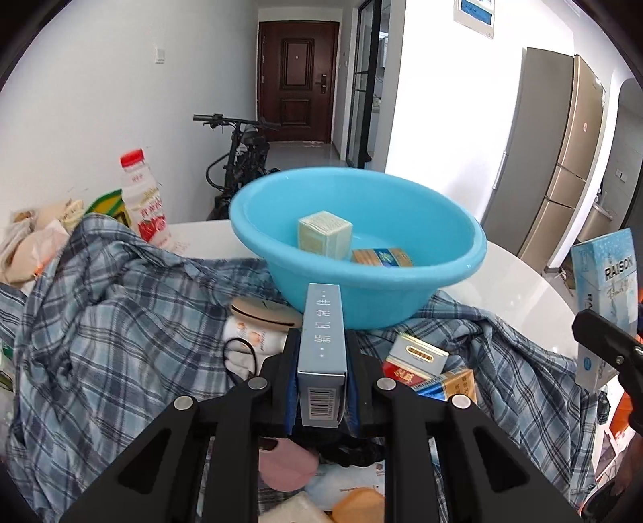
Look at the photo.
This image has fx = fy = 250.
1. Stretching a string straight from the camera to each, which of the flat orange-and-blue pack at pixel 382,257 or the tan pouch needs less string?
The tan pouch
2. Scanning the picture right to left like Arabic text, which would you reach first, the flat orange-and-blue pack at pixel 382,257 or the tan pouch?
The flat orange-and-blue pack
3. With left and right reversed by mistake, which of the tan pouch or the gold-and-blue pack at pixel 450,384 would be picked as 'the one on the left'?
The gold-and-blue pack
